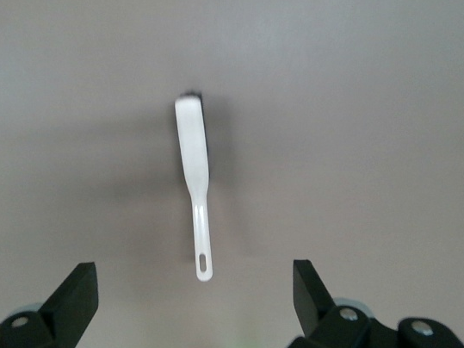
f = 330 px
- How far ahead of the fingertips, along the gripper's axis, is the brush handle at x=202, y=246? Use a full sentence.
- Along the gripper's pointing direction, the brush handle at x=202, y=246 lies ahead of the fingertips by 33.6 centimeters.
